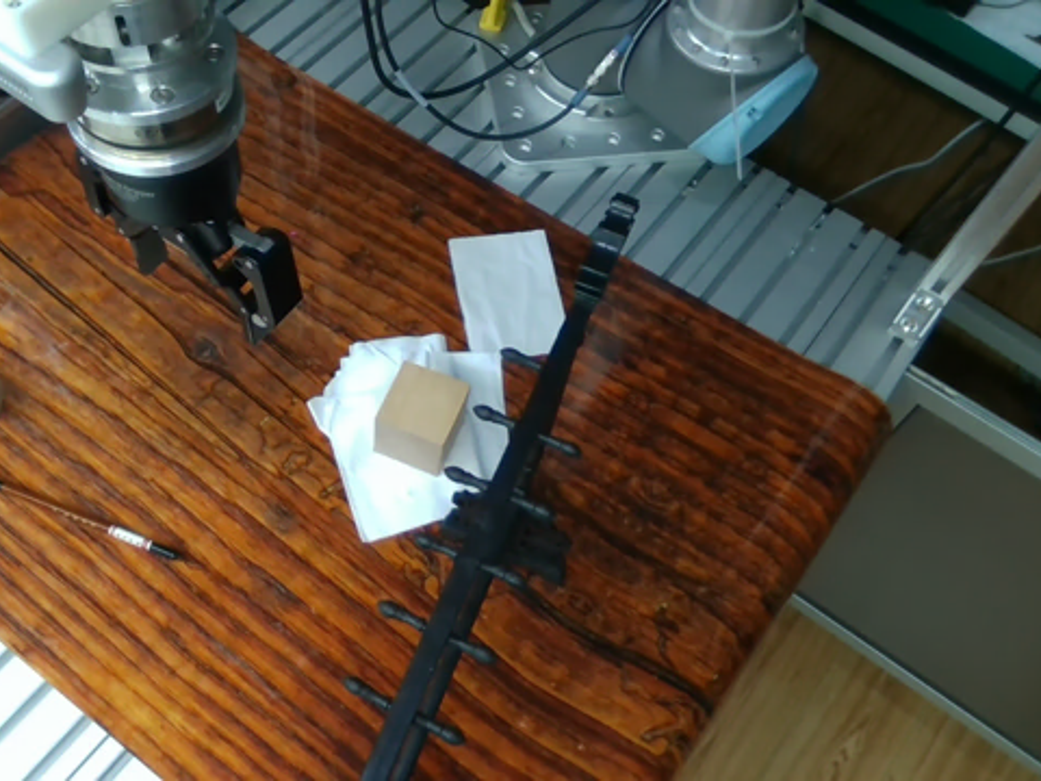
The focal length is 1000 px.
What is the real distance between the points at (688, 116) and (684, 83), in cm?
3.3
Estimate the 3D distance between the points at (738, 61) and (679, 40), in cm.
5.3
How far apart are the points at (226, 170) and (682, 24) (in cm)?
49.6
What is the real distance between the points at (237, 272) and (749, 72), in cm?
49.6
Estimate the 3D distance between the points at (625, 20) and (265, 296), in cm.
52.4
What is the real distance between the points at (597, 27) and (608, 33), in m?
0.01
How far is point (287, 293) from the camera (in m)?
0.58
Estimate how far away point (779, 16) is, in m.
0.78
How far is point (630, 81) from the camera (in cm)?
92.1
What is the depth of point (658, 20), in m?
0.89
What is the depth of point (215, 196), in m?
0.53
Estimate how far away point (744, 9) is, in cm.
77.9
